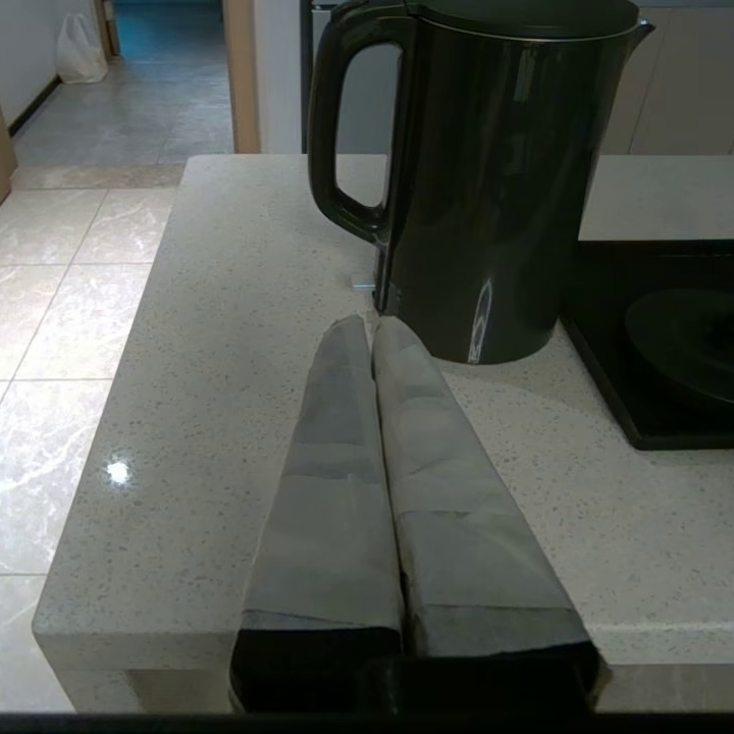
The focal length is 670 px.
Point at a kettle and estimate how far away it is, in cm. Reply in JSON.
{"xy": [513, 62], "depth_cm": 35.3}
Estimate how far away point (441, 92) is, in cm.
38.4
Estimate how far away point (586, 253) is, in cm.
59.3
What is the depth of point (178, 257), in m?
0.60
